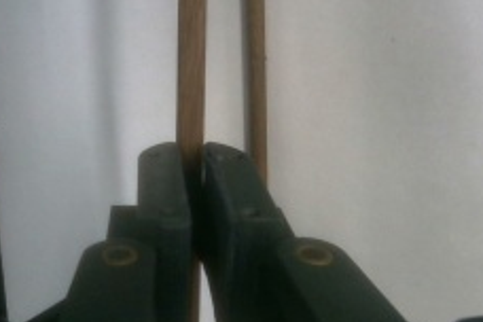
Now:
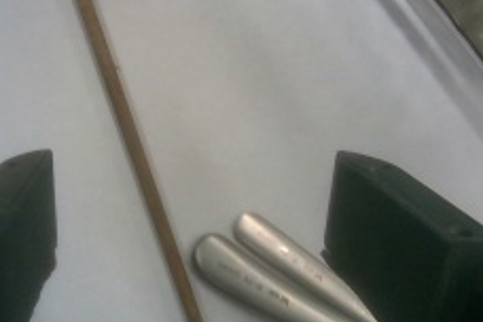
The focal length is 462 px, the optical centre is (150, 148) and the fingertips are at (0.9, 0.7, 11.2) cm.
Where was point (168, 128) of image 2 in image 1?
[297, 143]
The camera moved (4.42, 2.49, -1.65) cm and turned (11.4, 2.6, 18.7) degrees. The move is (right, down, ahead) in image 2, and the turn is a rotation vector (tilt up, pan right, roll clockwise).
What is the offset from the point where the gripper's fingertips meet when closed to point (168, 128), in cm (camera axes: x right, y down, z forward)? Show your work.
In image 1: (297, 143)
Lens distortion: small
With the camera's turn undone = (297, 143) rotated by (-11.4, -2.6, -18.7) degrees = (281, 190)
Parallax in x = 281 − 168 = 113 px
Pixels from centre = 281 − 150 = 131 px
Depth = (focal length × move right − pixels from centre × move ahead) ÷ parallax = (462 × 4.42 − 131 × (-1.65)) ÷ 113 = (2042.04 − (-216.15)) ÷ 113 = 2258.19 ÷ 113 = 20.0 cm
Right of the camera = (x − centre x) × depth ÷ focal length = (168 − 150) × 20.0 ÷ 462 = 0.8 cm
Down from the camera = (y − centre y) × depth ÷ focal length = (128 − 148) × 20.0 ÷ 462 = -0.9 cm
From the fingertips = (right, down, depth) − fingertips = (0.8, -0.9, 20.0) − (0.9, 0.7, 11.2) = (-0.1, -1.6, 8.8) cm
Between the fingers? no
